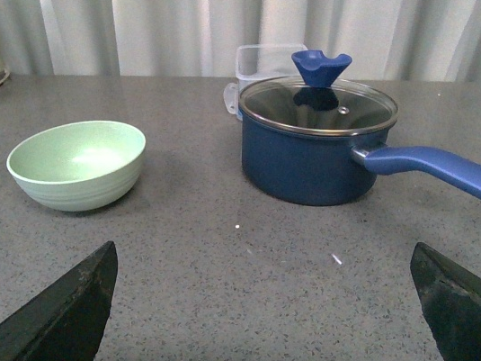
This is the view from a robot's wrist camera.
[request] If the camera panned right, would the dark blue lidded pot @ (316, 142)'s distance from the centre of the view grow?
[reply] No
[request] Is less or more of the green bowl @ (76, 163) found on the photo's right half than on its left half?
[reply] Less
